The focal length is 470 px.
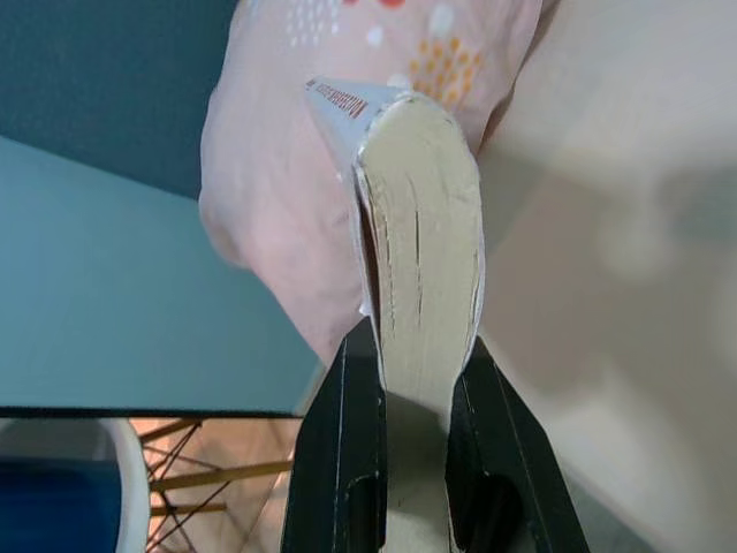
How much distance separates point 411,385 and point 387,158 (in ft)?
0.116

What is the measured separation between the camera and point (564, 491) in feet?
0.214

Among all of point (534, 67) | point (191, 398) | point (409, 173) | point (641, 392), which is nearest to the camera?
point (409, 173)

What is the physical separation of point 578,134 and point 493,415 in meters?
0.280

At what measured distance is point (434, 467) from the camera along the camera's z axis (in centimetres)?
7.9

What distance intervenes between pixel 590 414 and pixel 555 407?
0.066ft

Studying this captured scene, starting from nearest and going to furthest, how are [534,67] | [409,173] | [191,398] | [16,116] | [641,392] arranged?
[409,173] < [641,392] < [534,67] < [16,116] < [191,398]

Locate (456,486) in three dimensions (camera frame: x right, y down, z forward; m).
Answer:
(0.014, 0.034, 0.073)

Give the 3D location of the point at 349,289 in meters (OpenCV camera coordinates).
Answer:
(-0.018, 0.016, 0.405)

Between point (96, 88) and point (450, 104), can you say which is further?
point (96, 88)

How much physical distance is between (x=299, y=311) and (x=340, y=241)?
3.10 inches

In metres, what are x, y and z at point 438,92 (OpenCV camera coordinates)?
(0.052, -0.137, 0.359)

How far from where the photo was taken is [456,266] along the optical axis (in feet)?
0.226

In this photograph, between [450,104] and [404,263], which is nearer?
[404,263]

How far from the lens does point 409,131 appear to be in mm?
66

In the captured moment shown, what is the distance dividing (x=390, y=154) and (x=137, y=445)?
3.455ft

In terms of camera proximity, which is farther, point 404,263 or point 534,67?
point 534,67

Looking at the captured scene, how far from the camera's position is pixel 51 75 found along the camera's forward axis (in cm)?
56.7

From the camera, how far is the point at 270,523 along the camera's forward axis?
4.163 feet

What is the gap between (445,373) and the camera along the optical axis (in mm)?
74

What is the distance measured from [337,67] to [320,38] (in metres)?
0.026

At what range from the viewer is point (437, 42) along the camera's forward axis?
0.348 m

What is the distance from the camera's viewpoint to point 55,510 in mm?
865
